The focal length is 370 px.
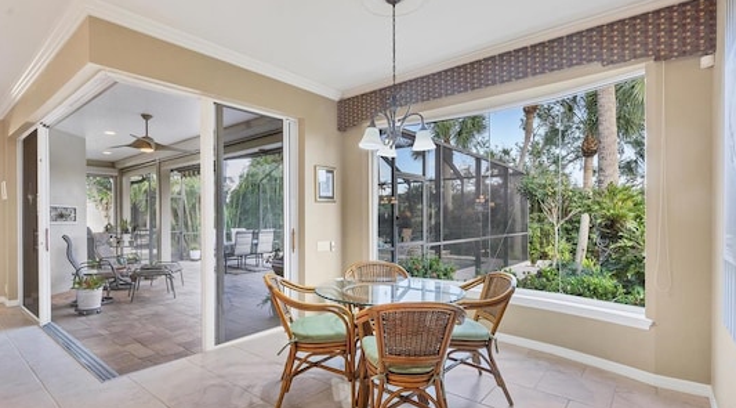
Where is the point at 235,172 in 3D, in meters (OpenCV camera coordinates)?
(-1.37, -0.32, 3.73)

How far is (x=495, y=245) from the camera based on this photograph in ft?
12.7

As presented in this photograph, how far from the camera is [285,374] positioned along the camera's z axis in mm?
2393

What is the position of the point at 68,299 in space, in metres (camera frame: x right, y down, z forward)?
(-4.66, 1.48, 5.42)

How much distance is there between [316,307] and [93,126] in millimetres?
5901

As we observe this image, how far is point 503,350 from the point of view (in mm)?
3373

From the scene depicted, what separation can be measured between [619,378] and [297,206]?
10.8 ft

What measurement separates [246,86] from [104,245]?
4643 millimetres

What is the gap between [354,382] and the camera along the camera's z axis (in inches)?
92.9

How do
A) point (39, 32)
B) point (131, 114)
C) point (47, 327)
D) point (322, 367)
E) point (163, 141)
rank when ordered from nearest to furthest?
point (322, 367)
point (39, 32)
point (47, 327)
point (131, 114)
point (163, 141)

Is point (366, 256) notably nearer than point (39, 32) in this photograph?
No

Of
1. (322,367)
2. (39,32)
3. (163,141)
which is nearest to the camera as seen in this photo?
(322,367)

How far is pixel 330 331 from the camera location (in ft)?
7.96

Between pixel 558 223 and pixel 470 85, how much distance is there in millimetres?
1548

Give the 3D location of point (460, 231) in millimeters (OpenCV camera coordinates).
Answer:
(1014, 313, 4121)

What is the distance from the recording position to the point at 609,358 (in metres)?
2.96

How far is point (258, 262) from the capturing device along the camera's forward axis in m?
3.93

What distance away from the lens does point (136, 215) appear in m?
9.46

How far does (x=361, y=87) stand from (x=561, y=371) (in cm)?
345

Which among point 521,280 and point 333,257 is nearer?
point 521,280

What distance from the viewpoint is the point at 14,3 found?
2.52m

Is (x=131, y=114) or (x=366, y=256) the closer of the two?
(x=366, y=256)

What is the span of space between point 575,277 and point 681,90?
5.43 feet
